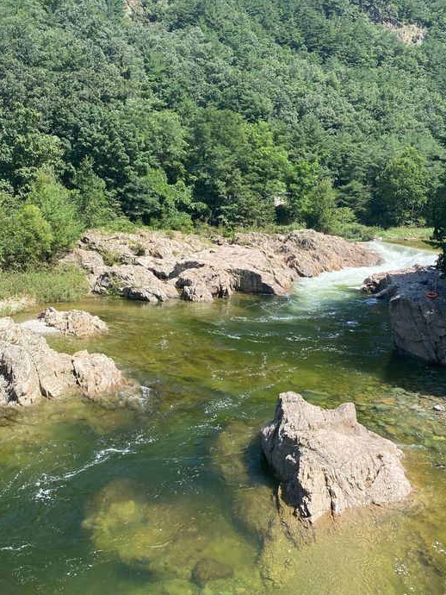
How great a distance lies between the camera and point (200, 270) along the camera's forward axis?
30.0 m

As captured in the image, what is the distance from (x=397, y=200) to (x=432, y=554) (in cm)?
6338

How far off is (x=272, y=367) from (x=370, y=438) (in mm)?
6130

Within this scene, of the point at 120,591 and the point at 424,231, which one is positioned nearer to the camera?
the point at 120,591

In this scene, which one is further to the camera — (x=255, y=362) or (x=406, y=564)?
(x=255, y=362)

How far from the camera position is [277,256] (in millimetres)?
37292

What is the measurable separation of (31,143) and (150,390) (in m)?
38.4

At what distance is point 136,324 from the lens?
21006 mm

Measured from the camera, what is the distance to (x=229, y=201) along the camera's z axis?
5118 cm

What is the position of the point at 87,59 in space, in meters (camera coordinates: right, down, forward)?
(-19.97, -34.91, 64.87)

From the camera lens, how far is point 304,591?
659 cm

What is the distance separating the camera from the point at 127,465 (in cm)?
968

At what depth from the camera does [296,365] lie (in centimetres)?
1596

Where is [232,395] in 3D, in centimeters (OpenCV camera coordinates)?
(27, 293, 1338)

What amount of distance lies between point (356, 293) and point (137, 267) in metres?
14.8

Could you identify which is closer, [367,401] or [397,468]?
[397,468]

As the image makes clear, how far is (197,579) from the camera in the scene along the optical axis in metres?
6.75

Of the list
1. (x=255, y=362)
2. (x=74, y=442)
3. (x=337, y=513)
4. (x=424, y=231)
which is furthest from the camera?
(x=424, y=231)

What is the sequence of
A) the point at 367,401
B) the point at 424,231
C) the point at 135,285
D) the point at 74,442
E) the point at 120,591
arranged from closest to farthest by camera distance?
the point at 120,591
the point at 74,442
the point at 367,401
the point at 135,285
the point at 424,231

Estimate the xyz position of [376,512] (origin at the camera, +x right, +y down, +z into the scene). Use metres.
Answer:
(2.78, 3.88, 8.13)

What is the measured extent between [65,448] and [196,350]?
25.9 ft

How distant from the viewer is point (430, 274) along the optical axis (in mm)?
21182

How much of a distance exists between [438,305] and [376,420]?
275 inches
